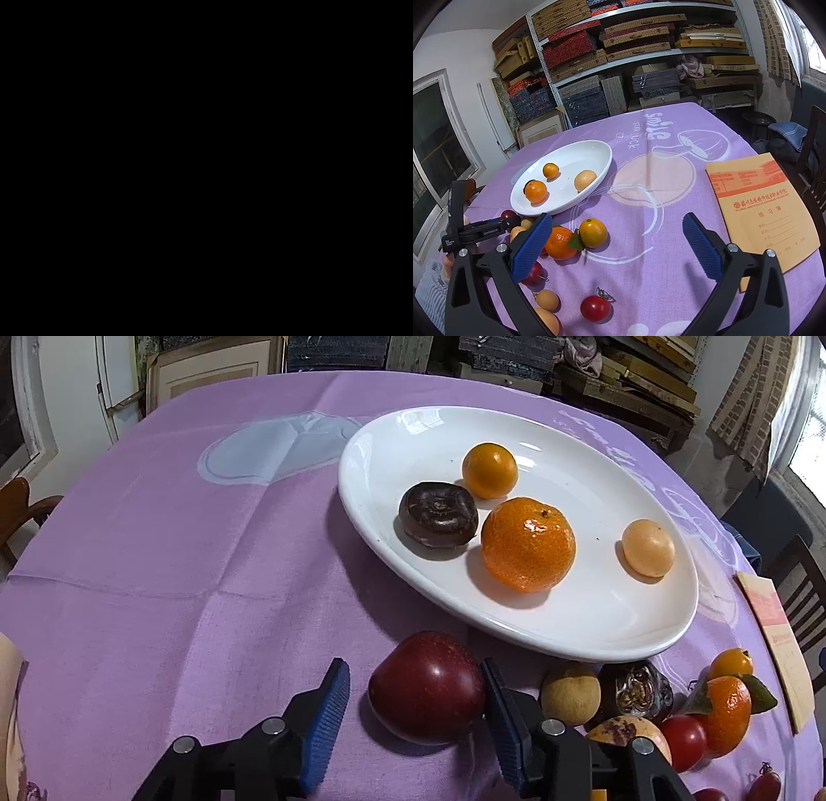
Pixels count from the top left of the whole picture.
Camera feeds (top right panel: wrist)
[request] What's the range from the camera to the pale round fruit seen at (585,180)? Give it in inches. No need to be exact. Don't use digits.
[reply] Eleven inches
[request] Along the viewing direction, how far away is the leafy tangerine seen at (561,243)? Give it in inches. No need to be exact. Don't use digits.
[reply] Seven inches
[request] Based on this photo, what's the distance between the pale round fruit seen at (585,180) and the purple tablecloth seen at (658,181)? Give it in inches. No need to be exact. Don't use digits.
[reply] Five inches
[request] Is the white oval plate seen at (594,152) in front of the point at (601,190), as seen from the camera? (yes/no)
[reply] No
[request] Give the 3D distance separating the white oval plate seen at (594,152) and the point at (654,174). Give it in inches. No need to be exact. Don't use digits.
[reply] Seven inches
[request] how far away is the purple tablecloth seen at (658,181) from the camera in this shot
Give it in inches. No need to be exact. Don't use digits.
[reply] Ten inches
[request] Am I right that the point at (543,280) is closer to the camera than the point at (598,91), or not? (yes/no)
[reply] Yes
